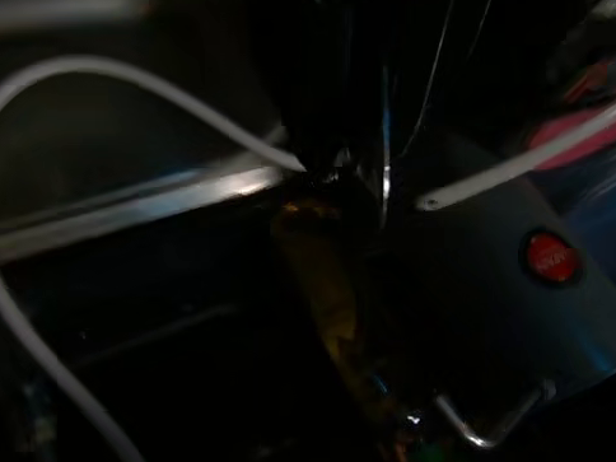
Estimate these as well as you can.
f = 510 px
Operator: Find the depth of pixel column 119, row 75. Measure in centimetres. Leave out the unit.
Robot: 42.2
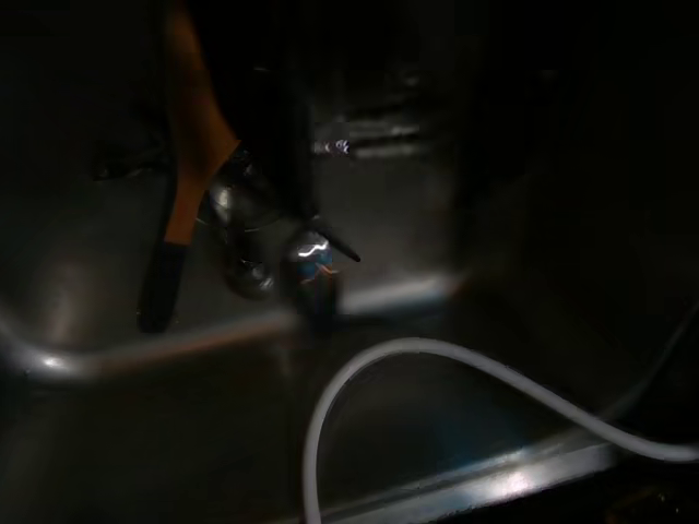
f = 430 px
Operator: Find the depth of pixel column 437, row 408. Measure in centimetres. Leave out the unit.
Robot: 37.0
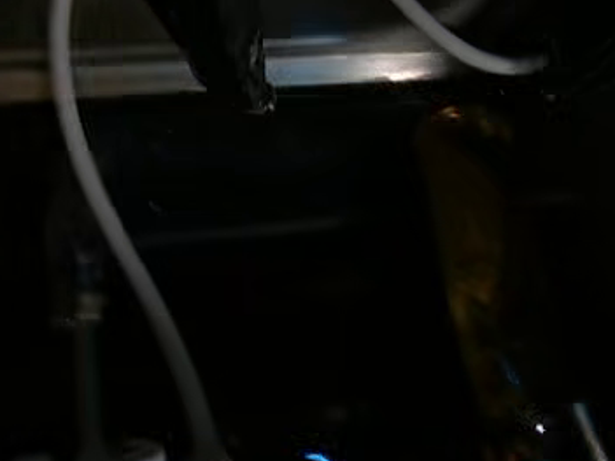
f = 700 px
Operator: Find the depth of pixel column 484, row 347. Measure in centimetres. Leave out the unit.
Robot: 46.7
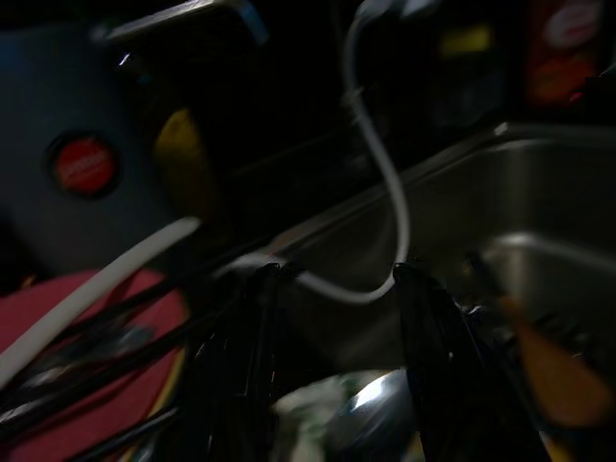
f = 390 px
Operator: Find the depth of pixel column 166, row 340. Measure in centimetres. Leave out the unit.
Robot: 19.0
